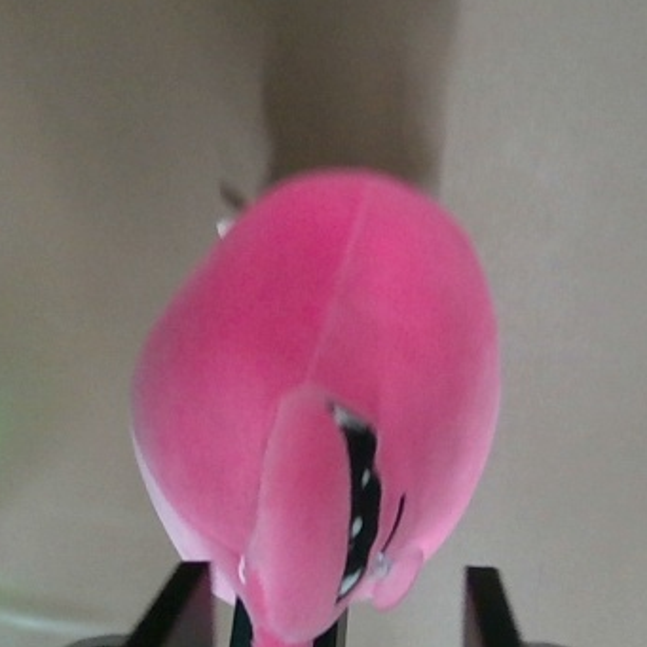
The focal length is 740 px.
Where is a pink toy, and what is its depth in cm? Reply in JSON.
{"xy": [315, 384], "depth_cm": 25.0}
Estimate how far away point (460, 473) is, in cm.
29.1
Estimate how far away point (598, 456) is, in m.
0.639
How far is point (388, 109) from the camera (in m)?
0.467
